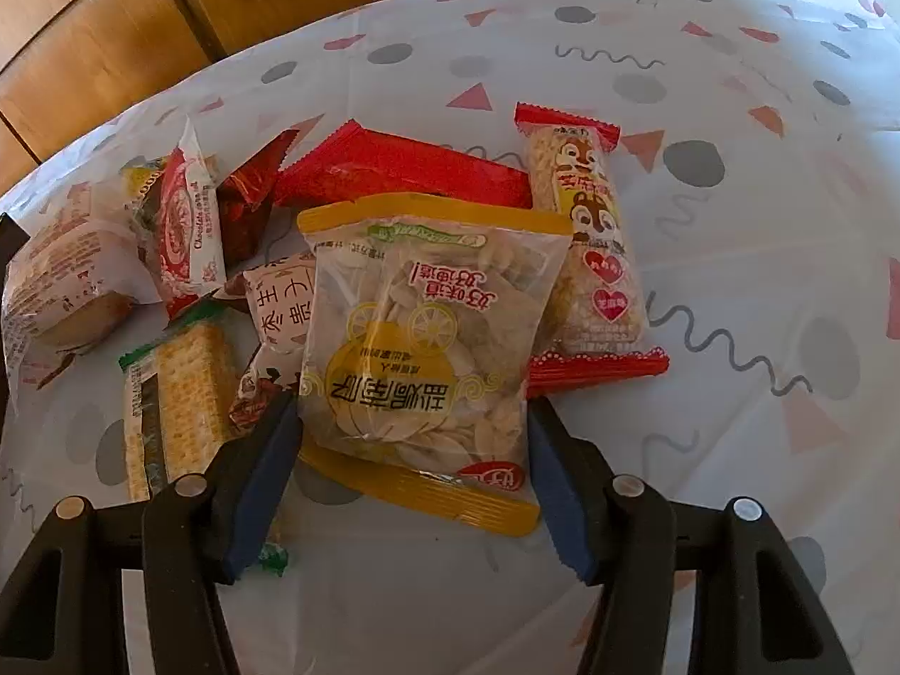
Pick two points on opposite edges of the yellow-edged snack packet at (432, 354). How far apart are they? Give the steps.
Actual size: about 6.0 cm
Opposite edges: (307, 336), (527, 368)
Apparent size = sqrt((527 - 307)^2 + (368 - 336)^2) = 222 px
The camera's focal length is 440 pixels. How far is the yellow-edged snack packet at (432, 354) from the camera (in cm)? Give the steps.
Depth = focal length * actual size / apparent size = 440 * 6.0 / 222 = 11.9 cm
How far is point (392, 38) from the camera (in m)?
0.29
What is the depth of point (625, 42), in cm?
22.5
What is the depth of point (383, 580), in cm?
10.0
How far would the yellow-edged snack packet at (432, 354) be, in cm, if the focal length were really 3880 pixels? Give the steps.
Depth = focal length * actual size / apparent size = 3880 * 6.0 / 222 = 104.9 cm
